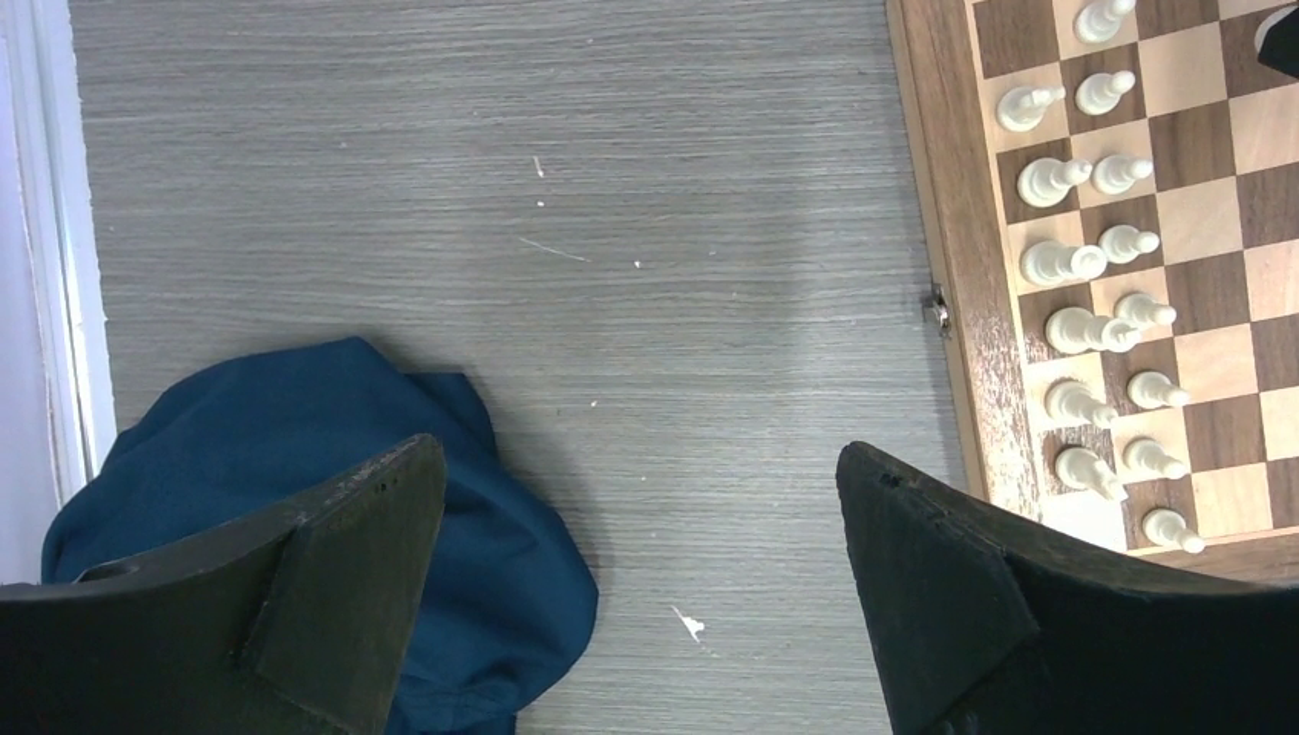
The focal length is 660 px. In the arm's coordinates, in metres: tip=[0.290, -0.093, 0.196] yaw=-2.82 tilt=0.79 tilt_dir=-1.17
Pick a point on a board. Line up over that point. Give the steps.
Board: at (1206, 115)
Spot straight below the gripper: (673, 376)
Offset right in the picture: about 0.218 m
Offset up in the picture: about 0.112 m
Picture right, in the arm's axes = (cos(yaw), sin(yaw)) = (cos(-2.82), sin(-2.82)) = (-0.949, -0.316)
Picture up, in the arm's axes = (-sin(yaw), cos(yaw)) = (0.316, -0.949)
Move = offset right * picture right + offset up * picture up = 0.218 * (-0.949, -0.316) + 0.112 * (0.316, -0.949) = (-0.171, -0.175) m
New position = tip + move = (0.290, -0.093) + (-0.171, -0.175) = (0.119, -0.268) m
Distance to move = sqrt((-0.171)^2 + (-0.175)^2) = 0.245 m
Lined up to begin with (within 0.02 m)? 0.245 >= 0.02, so no
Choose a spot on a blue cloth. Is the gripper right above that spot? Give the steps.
Blue cloth: at (282, 417)
Spot straight below the gripper: (673, 376)
Offset right in the picture: about -0.174 m
Offset up in the picture: about -0.015 m
Picture right, in the arm's axes = (cos(yaw), sin(yaw)) = (cos(-2.82), sin(-2.82)) = (-0.949, -0.316)
Picture up, in the arm's axes = (-sin(yaw), cos(yaw)) = (0.316, -0.949)
Move = offset right * picture right + offset up * picture up = -0.174 * (-0.949, -0.316) + (-0.015) * (0.316, -0.949) = (0.160, 0.069) m
New position = tip + move = (0.290, -0.093) + (0.160, 0.069) = (0.450, -0.024) m
Distance to move = sqrt(0.160^2 + 0.069^2) = 0.174 m
Lined up (within 0.02 m)? 0.174 >= 0.02, so no
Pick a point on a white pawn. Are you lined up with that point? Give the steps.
White pawn: at (1048, 176)
Spot straight below the gripper: (673, 376)
Offset right in the picture: about 0.152 m
Offset up in the picture: about 0.086 m
Picture right, in the arm's axes = (cos(yaw), sin(yaw)) = (cos(-2.82), sin(-2.82)) = (-0.949, -0.316)
Picture up, in the arm's axes = (-sin(yaw), cos(yaw)) = (0.316, -0.949)
Move = offset right * picture right + offset up * picture up = 0.152 * (-0.949, -0.316) + 0.086 * (0.316, -0.949) = (-0.117, -0.130) m
New position = tip + move = (0.290, -0.093) + (-0.117, -0.130) = (0.173, -0.223) m
Distance to move = sqrt((-0.117)^2 + (-0.130)^2) = 0.175 m
Lined up (within 0.02 m)? 0.175 >= 0.02, so no
